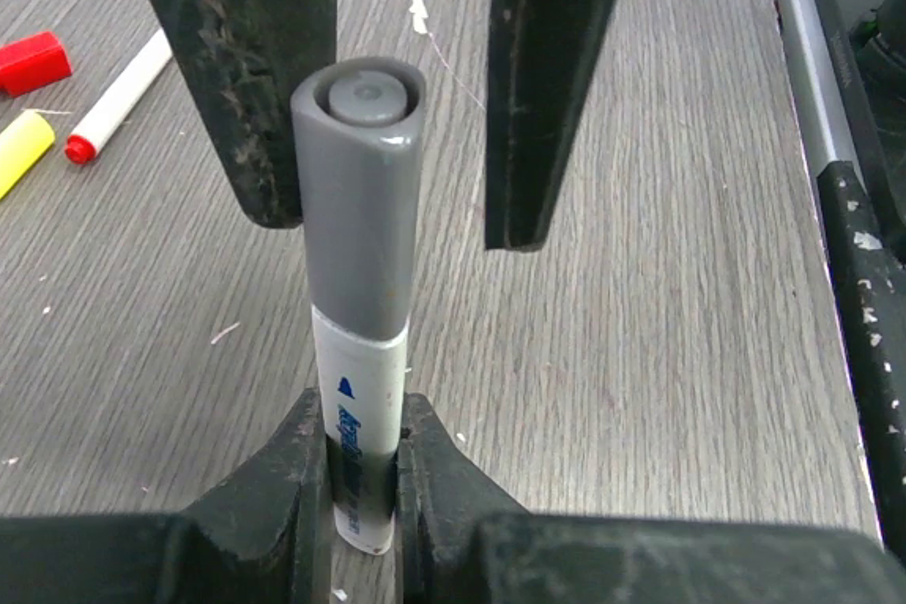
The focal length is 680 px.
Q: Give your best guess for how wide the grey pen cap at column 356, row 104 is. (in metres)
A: 0.011 m
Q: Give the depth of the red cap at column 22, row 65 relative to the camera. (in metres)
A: 0.230 m
